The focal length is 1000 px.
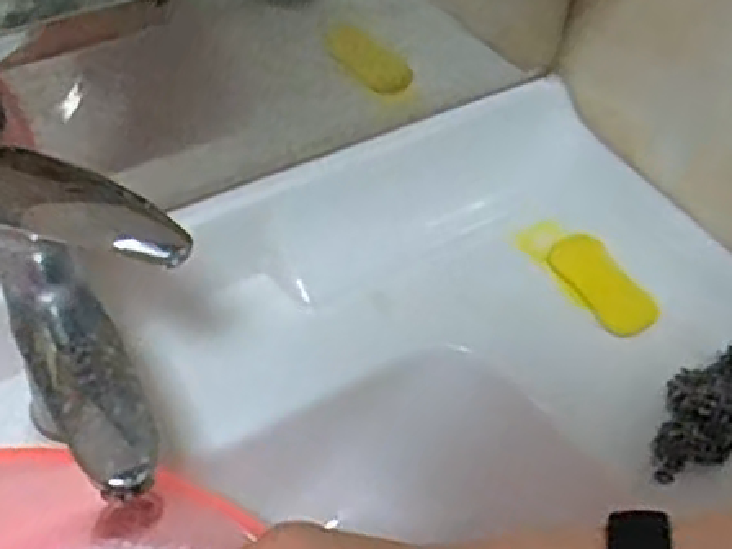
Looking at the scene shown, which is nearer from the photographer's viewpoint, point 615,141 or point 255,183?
point 255,183

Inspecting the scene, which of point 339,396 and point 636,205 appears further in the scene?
point 636,205

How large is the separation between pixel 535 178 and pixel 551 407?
168mm

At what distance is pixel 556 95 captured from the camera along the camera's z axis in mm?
739

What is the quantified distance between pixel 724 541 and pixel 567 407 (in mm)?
254

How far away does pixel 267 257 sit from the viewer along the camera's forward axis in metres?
0.64

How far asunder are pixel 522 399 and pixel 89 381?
0.29m

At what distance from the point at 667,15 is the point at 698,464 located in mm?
281

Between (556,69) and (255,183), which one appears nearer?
(255,183)

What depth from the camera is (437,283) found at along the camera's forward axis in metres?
0.65

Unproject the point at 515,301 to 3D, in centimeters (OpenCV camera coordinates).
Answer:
(9.8, 1.8, 65.9)

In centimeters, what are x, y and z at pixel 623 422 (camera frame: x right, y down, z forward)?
(15.6, 9.0, 61.0)

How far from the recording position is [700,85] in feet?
2.10

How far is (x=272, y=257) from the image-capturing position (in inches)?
25.29

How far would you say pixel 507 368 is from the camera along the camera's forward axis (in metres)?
0.64

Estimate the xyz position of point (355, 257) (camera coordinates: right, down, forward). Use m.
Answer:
(-0.007, -0.011, 0.648)

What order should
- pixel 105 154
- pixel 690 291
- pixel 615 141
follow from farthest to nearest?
pixel 615 141
pixel 690 291
pixel 105 154

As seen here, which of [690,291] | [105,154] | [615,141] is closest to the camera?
[105,154]

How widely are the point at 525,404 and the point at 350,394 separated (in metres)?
0.11

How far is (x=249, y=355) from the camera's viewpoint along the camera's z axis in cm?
63.6

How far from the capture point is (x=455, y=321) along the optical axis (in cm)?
64.8

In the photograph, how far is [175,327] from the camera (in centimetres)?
62.7

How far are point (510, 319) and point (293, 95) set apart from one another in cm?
20.0
